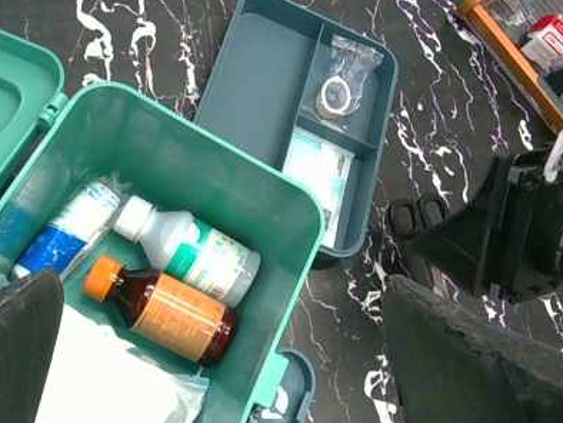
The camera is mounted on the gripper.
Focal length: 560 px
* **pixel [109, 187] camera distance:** 37.6 cm
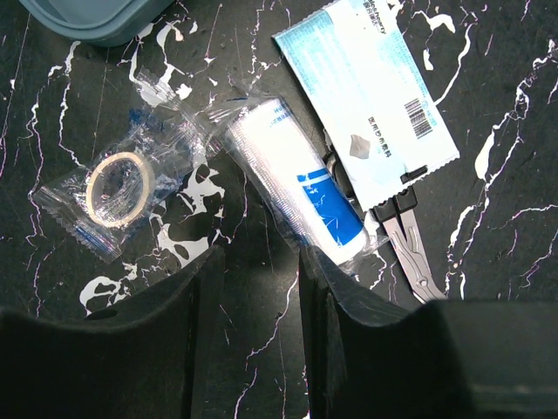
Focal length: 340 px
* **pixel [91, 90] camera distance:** 16.5 cm
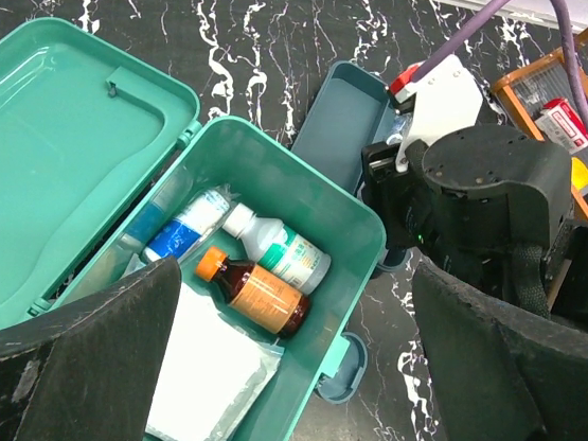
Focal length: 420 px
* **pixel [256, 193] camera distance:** 37.0 cm
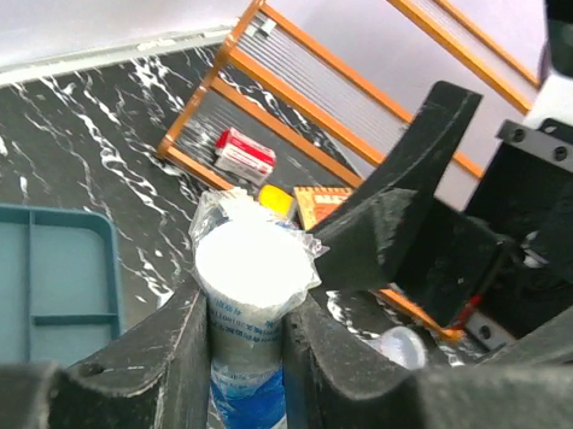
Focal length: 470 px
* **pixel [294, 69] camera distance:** 56.3 cm
